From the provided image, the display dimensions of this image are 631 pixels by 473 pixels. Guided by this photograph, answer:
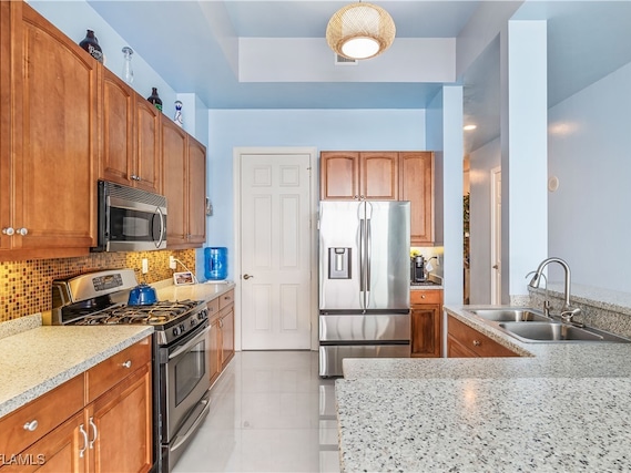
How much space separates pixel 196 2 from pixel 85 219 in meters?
1.53

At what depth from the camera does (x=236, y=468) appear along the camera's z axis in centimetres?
208

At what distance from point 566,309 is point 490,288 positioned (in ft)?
11.5

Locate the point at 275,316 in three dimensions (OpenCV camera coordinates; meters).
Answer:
(-0.45, 0.90, 4.12)

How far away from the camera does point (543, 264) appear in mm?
1892

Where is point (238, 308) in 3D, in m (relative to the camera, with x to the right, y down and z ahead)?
(-0.86, 0.81, 4.12)

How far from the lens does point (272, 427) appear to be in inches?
99.0

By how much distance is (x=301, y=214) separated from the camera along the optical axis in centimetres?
411

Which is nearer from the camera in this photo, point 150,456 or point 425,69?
point 150,456

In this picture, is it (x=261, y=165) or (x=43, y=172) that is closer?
(x=43, y=172)

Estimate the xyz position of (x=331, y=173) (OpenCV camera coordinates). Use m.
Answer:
(0.17, -0.67, 3.83)

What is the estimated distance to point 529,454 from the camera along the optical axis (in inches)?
23.5

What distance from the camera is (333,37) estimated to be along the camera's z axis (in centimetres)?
225

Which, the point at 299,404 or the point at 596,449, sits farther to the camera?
the point at 299,404

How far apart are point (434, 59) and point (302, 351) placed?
329 centimetres

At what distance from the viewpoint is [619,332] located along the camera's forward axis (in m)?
1.62

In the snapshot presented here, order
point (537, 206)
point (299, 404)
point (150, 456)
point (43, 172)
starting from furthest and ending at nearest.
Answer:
point (299, 404) > point (537, 206) > point (150, 456) > point (43, 172)

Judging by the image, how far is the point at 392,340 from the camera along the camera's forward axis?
3.31 m

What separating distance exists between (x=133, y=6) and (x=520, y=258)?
9.68 ft

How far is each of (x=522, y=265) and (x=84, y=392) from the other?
94.8 inches

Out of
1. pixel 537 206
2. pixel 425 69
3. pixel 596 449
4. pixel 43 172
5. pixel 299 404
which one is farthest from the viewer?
pixel 425 69

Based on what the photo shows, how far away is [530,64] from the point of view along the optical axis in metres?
2.33

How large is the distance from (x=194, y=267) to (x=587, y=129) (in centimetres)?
425
